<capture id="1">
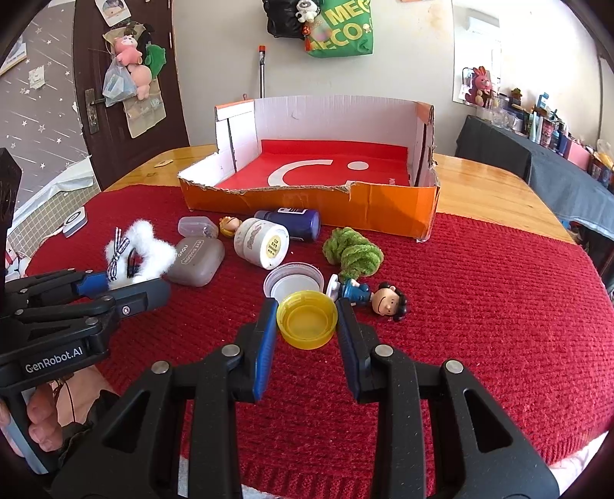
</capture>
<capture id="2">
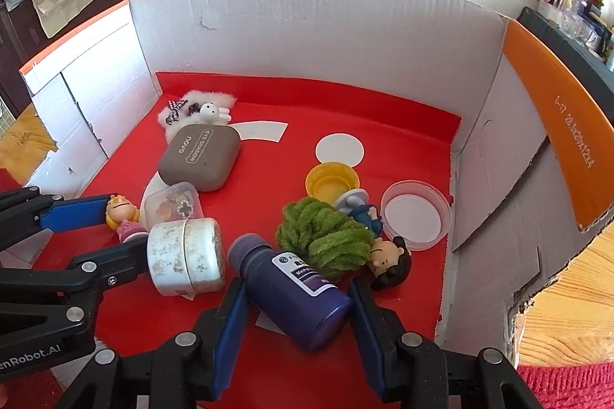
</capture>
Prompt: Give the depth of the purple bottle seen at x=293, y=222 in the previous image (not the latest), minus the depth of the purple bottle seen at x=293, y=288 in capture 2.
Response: 3.7 inches

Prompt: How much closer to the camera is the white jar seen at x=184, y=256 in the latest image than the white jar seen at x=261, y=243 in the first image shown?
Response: 2.1 inches

